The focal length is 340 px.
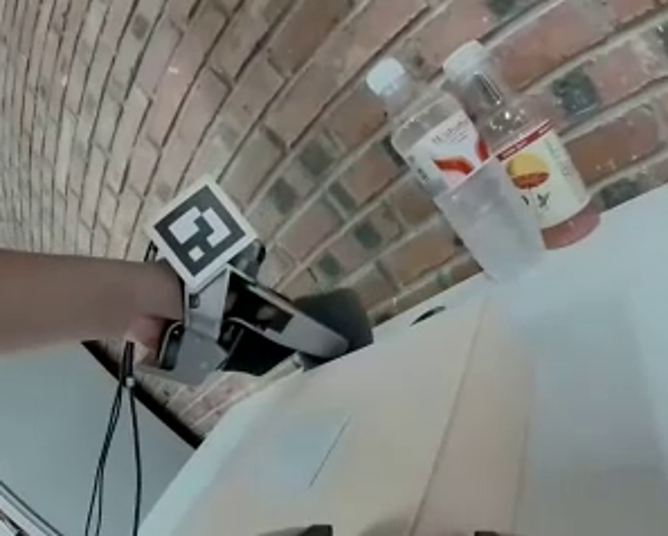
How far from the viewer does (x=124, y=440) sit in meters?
0.972

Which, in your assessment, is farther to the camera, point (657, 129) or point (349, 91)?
point (349, 91)

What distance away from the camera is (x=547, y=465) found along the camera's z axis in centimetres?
12.3

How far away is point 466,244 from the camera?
32.4cm

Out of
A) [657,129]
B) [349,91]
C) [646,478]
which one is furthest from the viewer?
[349,91]

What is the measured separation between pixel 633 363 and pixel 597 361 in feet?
0.074

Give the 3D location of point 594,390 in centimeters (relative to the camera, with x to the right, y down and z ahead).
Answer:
(13.6, 5.8, 13.7)

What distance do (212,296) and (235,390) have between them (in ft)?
2.238

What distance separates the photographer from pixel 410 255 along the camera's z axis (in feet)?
1.463

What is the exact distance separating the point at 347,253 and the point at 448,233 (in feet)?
0.487

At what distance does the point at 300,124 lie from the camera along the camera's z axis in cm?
43.8

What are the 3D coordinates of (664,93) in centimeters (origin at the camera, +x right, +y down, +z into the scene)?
(29.4, -19.1, 23.0)

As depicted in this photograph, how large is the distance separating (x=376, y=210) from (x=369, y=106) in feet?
0.404

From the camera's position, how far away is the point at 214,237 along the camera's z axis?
0.264 metres

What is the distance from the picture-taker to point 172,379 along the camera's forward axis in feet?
0.906

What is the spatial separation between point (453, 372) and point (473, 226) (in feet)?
0.693

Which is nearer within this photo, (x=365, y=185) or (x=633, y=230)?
(x=633, y=230)

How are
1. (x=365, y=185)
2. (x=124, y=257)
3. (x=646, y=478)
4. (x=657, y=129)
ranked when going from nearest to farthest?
(x=646, y=478) → (x=657, y=129) → (x=365, y=185) → (x=124, y=257)

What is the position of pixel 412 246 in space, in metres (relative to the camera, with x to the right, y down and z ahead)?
(0.100, -0.030, 0.438)

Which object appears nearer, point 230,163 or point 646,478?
point 646,478

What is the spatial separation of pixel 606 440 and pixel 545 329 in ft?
0.359

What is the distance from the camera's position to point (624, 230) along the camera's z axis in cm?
23.3

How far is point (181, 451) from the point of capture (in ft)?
3.449
